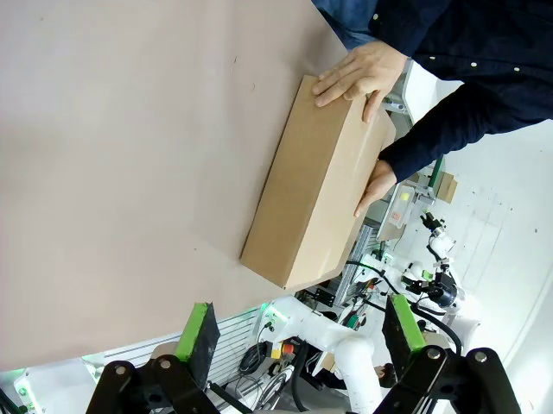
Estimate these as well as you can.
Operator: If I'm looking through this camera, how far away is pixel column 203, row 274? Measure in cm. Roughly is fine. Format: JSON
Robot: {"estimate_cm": 49}
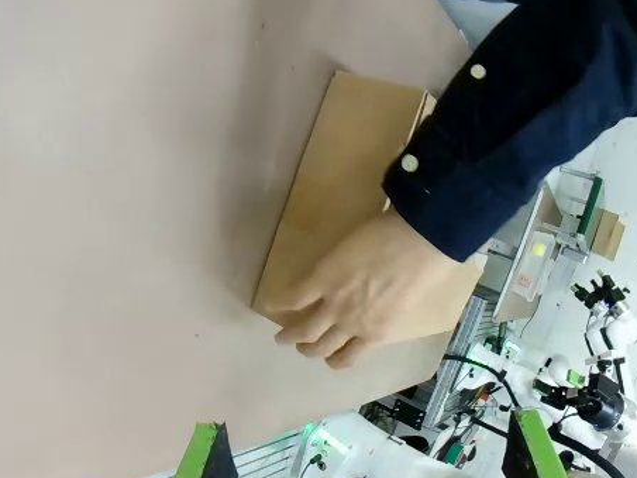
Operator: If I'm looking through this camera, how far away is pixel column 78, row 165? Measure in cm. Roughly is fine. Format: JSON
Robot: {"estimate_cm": 31}
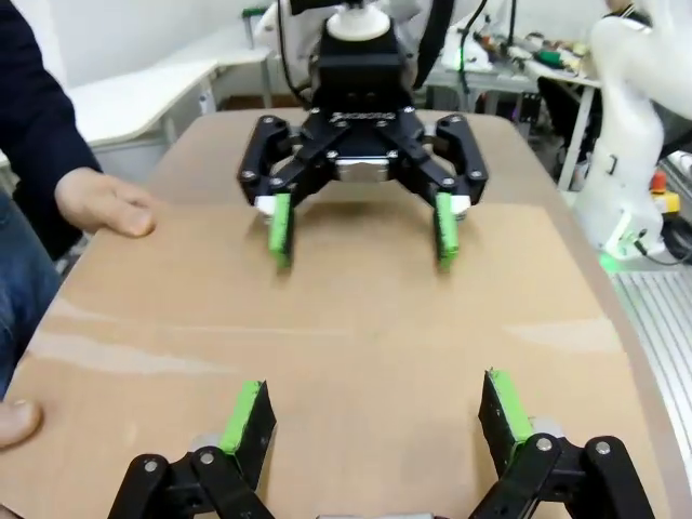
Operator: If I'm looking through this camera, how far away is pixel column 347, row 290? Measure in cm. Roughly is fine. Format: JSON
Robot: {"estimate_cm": 22}
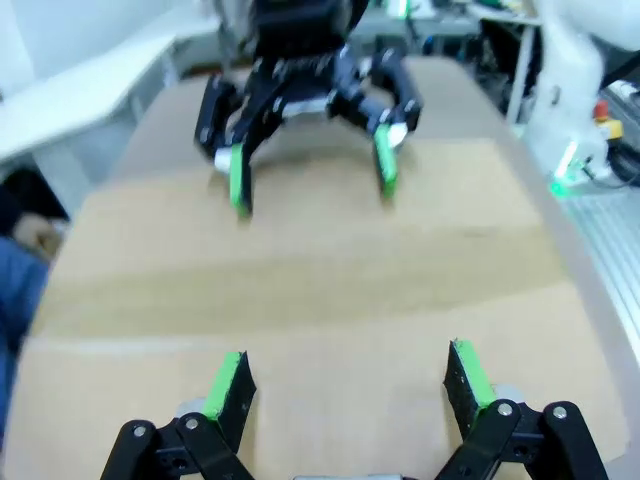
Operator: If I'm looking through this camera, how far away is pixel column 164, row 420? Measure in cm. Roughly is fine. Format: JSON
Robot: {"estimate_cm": 15}
